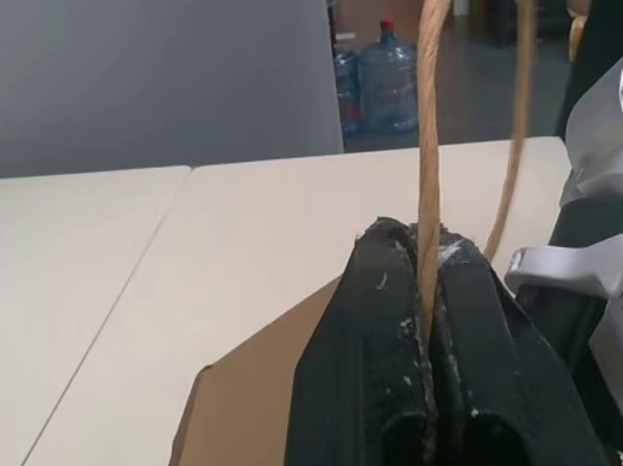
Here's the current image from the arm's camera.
What depth would a depth sensor at the camera report for pixel x=182, y=199? Report lengths in centimetres. Tell me briefly.
Measured from the camera, pixel x=182, y=199 is 56.8 cm away.
I want to know how far pixel x=315, y=3 is from the camera. Report lengths in centimetres. Tell me briefly.
The camera's distance to pixel x=315, y=3 comes out to 73.0 cm.
How far from the camera would you say pixel x=316, y=7 is? Report lengths in centimetres. Tell me briefly.
Pixel x=316, y=7 is at a depth of 73.7 cm.
How far is pixel x=578, y=120 from where the picture was taken? Report lengths in centimetres. Tell me briefly.
Pixel x=578, y=120 sits 20.2 cm from the camera.
How far off is pixel x=94, y=290 from whoever took this picture? Report lengths in centimetres. Use a full sentence.
In this image, the depth of pixel x=94, y=290 is roughly 46.7 cm.
Which is the far one, pixel x=603, y=151 or pixel x=313, y=104? Use a full sentence.
Given pixel x=603, y=151 and pixel x=313, y=104, the farther one from the lens is pixel x=313, y=104.
